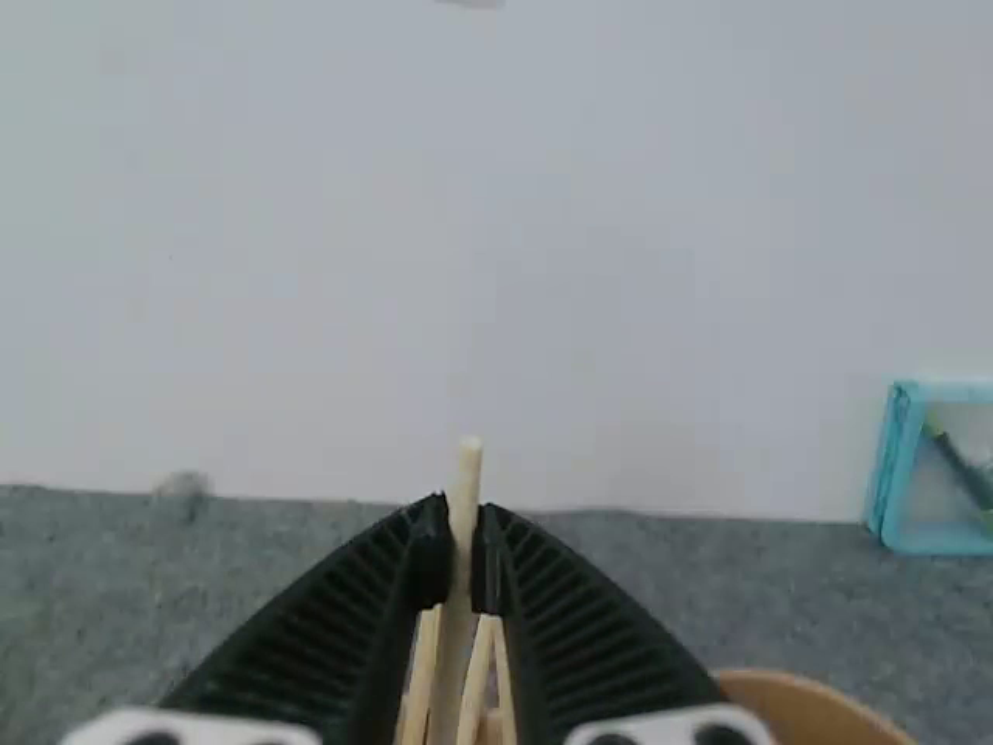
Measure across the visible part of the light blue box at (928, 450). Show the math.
True span ≈ 12.3 cm
Edges: (928, 382), (928, 554)
Span in the image = 554 − 382 = 172 px
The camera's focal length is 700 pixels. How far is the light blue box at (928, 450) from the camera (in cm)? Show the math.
Depth = focal length × true span ÷ span in the image = 700 × 12.3 ÷ 172 = 50.1 cm
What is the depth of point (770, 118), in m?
0.397
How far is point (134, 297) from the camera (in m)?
0.461
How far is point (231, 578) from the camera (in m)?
0.467
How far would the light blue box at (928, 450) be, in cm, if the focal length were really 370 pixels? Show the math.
Depth = focal length × true span ÷ span in the image = 370 × 12.3 ÷ 172 = 26.5 cm
